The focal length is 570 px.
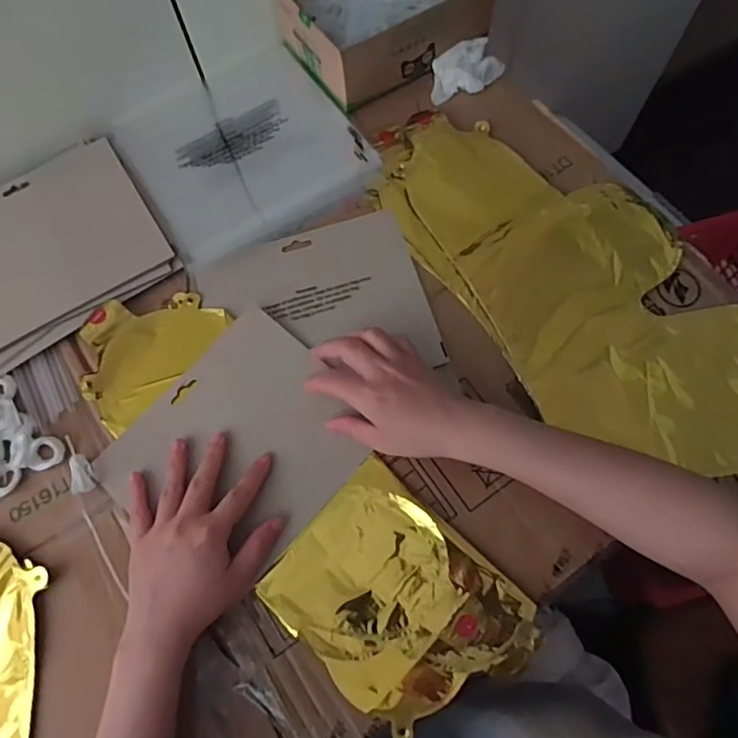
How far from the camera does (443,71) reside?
0.590 metres

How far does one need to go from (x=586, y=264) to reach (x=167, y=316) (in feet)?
1.233

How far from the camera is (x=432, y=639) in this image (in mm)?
418

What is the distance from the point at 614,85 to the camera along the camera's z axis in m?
1.368

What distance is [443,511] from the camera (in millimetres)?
449

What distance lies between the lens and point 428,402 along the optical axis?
417 millimetres

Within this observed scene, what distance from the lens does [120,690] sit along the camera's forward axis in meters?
0.366

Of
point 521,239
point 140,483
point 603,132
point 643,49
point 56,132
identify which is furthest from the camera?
point 603,132

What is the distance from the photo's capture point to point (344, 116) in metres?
0.580

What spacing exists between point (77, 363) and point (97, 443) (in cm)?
7.7

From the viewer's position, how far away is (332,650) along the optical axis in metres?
0.417

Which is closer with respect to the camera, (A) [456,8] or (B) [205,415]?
(B) [205,415]

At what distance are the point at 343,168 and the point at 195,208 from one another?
5.77 inches

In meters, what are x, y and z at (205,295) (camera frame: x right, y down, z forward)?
(-0.147, -0.066, 0.512)

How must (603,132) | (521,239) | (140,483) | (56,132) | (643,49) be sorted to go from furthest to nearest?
(603,132)
(643,49)
(56,132)
(521,239)
(140,483)

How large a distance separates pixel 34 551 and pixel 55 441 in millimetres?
87

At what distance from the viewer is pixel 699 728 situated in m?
0.728

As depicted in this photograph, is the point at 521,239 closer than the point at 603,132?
Yes

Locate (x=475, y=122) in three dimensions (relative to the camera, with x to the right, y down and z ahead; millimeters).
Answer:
(106, -247, 568)

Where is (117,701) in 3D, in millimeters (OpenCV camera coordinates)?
(-161, 213, 363)

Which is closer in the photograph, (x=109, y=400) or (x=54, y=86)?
(x=109, y=400)

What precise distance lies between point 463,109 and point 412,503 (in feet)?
1.300

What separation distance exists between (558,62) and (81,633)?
5.009 ft
